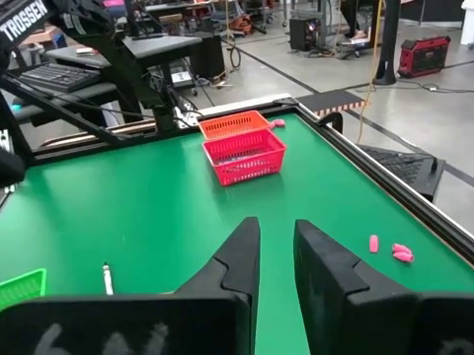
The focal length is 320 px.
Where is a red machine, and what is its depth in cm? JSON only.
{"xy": [424, 52], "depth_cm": 337.1}
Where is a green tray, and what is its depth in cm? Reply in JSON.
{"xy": [24, 287], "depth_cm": 41.2}
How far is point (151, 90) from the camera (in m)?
0.76
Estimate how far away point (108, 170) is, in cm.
72.9
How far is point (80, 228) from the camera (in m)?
0.57
